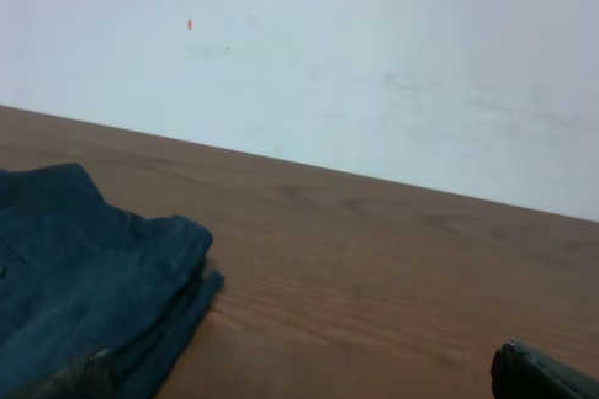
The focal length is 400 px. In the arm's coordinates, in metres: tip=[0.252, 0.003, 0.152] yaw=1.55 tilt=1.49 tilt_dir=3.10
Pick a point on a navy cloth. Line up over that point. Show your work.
Navy cloth: at (54, 277)
Where the gripper would land: below the picture
Offset right in the picture: about -0.162 m
Offset up in the picture: about 0.171 m
Picture right, in the arm's axes = (cos(yaw), sin(yaw)) = (cos(1.55), sin(1.55)) = (0.021, 1.000)
Picture up, in the arm's axes = (-sin(yaw), cos(yaw)) = (-1.000, 0.021)
Move = offset right * picture right + offset up * picture up = -0.162 * (0.021, 1.000) + 0.171 * (-1.000, 0.021) = (-0.174, -0.158) m
Goal = tip + move = (0.252, 0.003) + (-0.174, -0.158) = (0.078, -0.155) m
Distance to move = sqrt((-0.174)^2 + (-0.158)^2) = 0.235 m
Lined up before moving (within 0.02 m)? 0.235 >= 0.02, so no
